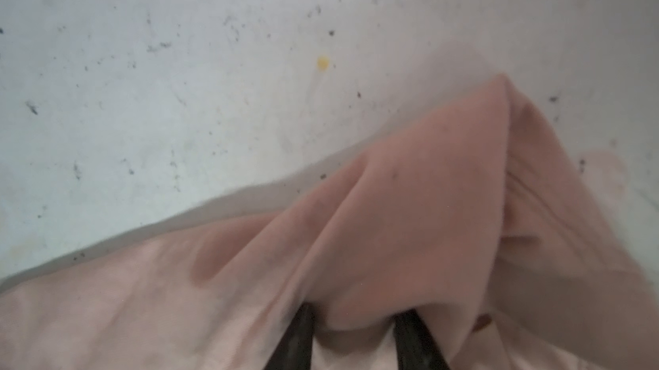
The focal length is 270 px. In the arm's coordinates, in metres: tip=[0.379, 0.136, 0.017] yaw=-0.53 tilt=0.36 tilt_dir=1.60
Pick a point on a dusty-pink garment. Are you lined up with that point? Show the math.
Dusty-pink garment: pixel (510, 243)
Where the gripper would land: (350, 314)
Error right in the image ≈ 0.049 m
Error up in the image ≈ 0.029 m
Image right, in the arm's axes = (cos(yaw), sin(yaw)) = (cos(-0.53), sin(-0.53)) = (0.863, -0.506)
Image up, in the arm's axes = (-sin(yaw), cos(yaw)) = (0.506, 0.863)
Move = error right × image right + error up × image up = 0.049 × (0.863, -0.506) + 0.029 × (0.506, 0.863) = (0.057, 0.000) m
New position = tip + move = (0.379, 0.136) + (0.057, 0.000) = (0.436, 0.136) m
Length of the move = √(0.057² + 0.000²) = 0.057 m
Lined up (within 0.02 m)? 0.057 ≥ 0.02, so no
